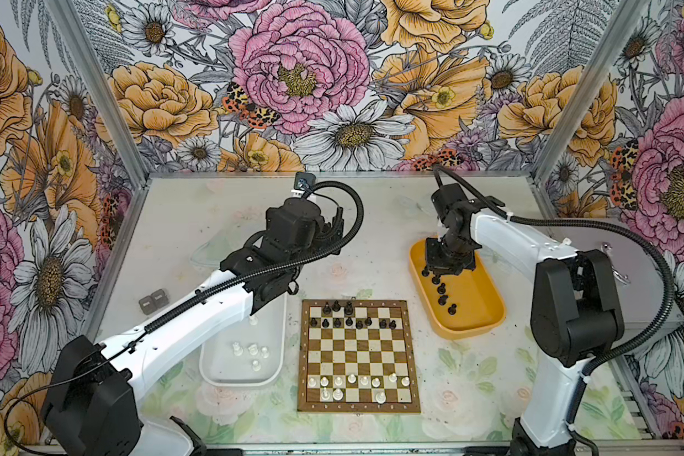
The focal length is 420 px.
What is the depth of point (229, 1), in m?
0.914
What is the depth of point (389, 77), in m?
1.050
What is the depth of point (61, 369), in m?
0.437
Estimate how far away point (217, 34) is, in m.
0.964
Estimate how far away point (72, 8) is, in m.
0.905
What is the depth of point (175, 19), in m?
0.940
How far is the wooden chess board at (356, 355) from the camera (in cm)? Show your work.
True span ~ 24.1 cm
Opposite edges: (298, 355), (413, 355)
Span in pixels = 413 - 298 = 115 px
Depth = focal length * true span / span in pixels = 420 * 24.1 / 115 = 88.0 cm
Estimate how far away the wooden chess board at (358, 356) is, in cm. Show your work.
True span ~ 23.5 cm
Opposite edges: (358, 300), (358, 413)
Span in pixels = 413 - 300 = 113 px
Depth = focal length * true span / span in pixels = 420 * 23.5 / 113 = 87.3 cm
